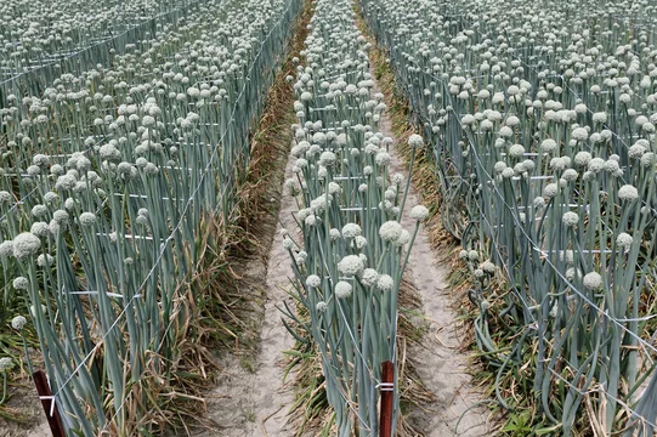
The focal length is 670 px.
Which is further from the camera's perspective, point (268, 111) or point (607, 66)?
point (268, 111)

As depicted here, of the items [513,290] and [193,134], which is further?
[193,134]

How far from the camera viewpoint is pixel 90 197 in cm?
372

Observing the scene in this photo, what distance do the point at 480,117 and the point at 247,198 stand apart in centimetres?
256

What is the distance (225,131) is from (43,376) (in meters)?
3.82

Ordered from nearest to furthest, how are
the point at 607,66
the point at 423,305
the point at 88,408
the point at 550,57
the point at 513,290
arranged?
the point at 88,408
the point at 513,290
the point at 423,305
the point at 607,66
the point at 550,57

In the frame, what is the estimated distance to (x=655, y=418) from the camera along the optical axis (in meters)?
2.82

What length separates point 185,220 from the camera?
15.4 ft

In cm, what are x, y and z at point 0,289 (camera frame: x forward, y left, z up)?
(475, 232, -50)

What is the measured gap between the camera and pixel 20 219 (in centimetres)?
527

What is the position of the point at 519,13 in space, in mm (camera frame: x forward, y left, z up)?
(10129, -2900, 3112)

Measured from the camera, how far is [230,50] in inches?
360

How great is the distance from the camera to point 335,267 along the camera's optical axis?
3.41 meters

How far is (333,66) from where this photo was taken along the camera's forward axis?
26.9 feet

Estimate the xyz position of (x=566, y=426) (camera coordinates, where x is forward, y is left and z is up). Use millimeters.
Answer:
(3262, -1164, -1018)

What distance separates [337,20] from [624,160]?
6.93 metres

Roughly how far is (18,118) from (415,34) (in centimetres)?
506

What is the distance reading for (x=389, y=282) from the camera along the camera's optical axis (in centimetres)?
274

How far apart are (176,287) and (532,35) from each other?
5417 mm

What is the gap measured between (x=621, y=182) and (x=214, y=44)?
6.08m

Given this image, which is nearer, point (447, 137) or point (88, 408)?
point (88, 408)

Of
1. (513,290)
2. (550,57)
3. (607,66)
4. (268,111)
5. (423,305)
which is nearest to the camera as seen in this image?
(513,290)

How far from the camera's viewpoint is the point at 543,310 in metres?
3.56
